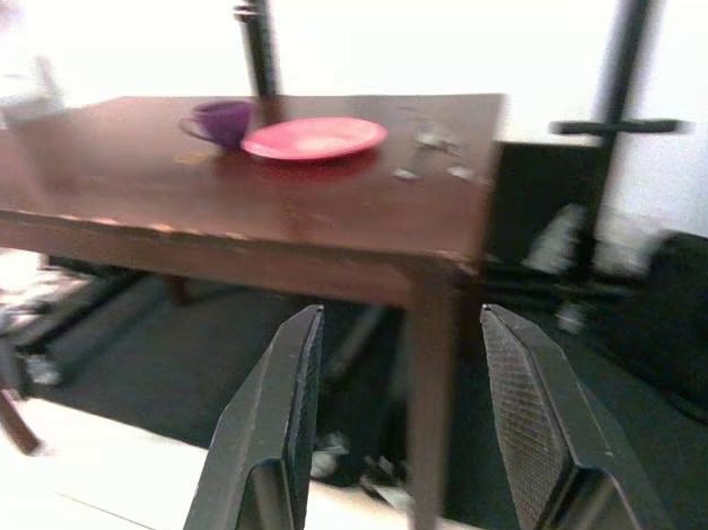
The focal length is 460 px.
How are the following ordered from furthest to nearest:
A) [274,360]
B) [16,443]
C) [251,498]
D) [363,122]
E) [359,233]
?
[16,443] → [363,122] → [359,233] → [274,360] → [251,498]

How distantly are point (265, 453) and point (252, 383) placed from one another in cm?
1.9

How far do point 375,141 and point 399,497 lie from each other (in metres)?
0.604

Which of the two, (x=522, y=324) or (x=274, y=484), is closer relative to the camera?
(x=274, y=484)

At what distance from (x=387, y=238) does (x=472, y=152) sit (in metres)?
0.237

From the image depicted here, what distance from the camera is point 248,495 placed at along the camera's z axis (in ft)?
0.213

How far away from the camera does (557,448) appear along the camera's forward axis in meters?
0.072

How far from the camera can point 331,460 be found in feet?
2.972

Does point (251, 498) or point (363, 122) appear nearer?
point (251, 498)

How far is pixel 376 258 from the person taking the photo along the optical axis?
0.401 meters

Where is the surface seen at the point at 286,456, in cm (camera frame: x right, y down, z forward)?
(-1.0, 2.7, 6.5)

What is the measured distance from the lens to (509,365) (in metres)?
0.090

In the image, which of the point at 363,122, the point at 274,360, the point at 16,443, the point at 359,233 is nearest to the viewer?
the point at 274,360

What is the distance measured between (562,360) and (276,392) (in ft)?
0.181

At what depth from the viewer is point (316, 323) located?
107 mm

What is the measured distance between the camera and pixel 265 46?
1.188 metres

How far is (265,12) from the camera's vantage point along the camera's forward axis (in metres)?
1.177

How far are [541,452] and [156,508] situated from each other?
3.352 feet

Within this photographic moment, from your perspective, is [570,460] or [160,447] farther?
[160,447]

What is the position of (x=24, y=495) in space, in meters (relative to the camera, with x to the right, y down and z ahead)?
(-0.666, 0.466, 0.929)

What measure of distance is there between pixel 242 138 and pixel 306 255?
364 millimetres

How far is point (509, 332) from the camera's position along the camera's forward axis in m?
0.090

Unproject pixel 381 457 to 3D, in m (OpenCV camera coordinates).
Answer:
(0.050, 0.357, 0.855)
